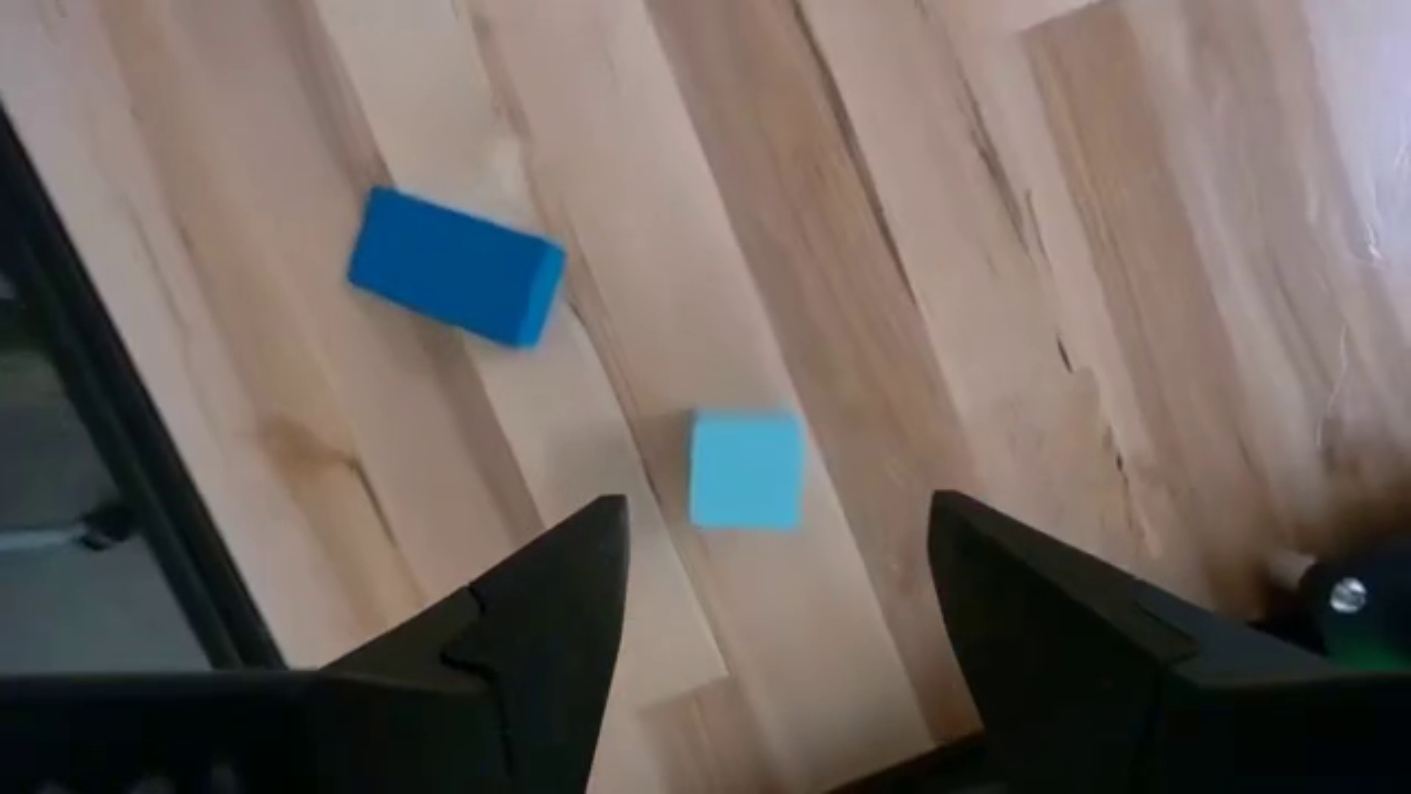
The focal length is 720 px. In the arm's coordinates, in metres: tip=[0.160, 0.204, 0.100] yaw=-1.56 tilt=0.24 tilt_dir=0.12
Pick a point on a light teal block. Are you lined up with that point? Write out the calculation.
Light teal block: pixel (746, 442)
Going straight down, the gripper lands at: (767, 430)
Gap right in the image ≈ -0.005 m
Gap up in the image ≈ -0.003 m
Image right, in the arm's axes = (cos(yaw), sin(yaw)) = (cos(-1.56), sin(-1.56)) = (0.011, -1.000)
Image up, in the arm's axes = (-sin(yaw), cos(yaw)) = (1.000, 0.011)
Move = gap right × image right + gap up × image up = -0.005 × (0.011, -1.000) + (-0.003) × (1.000, 0.011) = (-0.003, 0.005) m
Target = tip + move = (0.160, 0.204) + (-0.003, 0.005) = (0.157, 0.209) m
Length of the move = √((-0.003)² + 0.005²) = 0.006 m
Lined up (within 0.02 m)? 0.006 < 0.02, so yes
